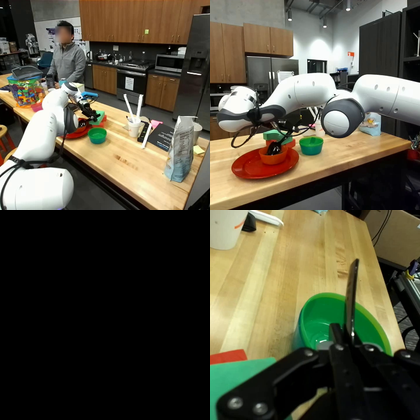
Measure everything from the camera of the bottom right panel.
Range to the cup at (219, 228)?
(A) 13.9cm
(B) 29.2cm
(B)
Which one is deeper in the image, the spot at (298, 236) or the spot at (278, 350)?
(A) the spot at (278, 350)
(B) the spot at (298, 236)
(B)
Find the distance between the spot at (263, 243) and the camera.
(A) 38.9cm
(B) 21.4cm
(A)
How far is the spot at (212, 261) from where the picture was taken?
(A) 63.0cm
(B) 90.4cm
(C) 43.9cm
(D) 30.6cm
(D)
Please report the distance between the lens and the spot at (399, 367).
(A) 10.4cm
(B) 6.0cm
(A)
